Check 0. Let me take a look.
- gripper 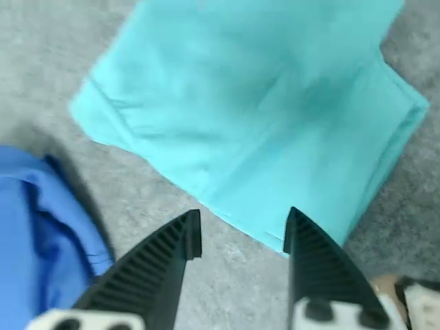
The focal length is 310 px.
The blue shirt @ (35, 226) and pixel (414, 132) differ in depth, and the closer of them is pixel (414, 132).
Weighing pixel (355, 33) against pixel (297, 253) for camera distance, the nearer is pixel (297, 253).
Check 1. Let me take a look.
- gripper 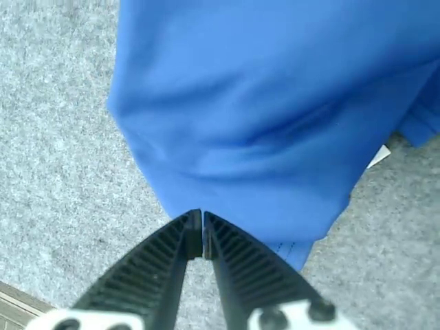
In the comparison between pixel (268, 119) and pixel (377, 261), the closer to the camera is pixel (268, 119).
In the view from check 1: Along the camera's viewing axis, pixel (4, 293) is 43.0 inches out.
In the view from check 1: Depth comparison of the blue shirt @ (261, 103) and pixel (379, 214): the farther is pixel (379, 214).
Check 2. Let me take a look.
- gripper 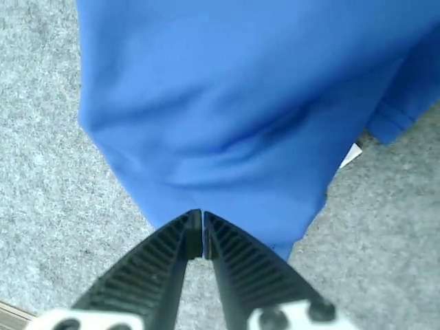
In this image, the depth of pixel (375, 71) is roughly 6.1 inches.
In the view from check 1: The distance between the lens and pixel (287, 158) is 6.8 inches.
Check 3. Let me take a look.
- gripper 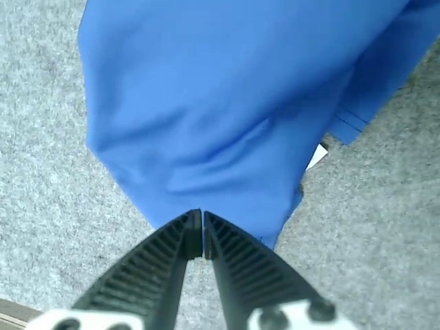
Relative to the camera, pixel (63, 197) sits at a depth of 10.8 inches.
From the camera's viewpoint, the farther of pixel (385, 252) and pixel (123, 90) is pixel (385, 252).
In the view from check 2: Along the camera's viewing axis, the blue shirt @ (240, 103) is 6.0 inches out.
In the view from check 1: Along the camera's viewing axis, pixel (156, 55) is 5.8 inches out.
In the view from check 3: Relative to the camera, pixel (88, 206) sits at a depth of 10.6 inches.
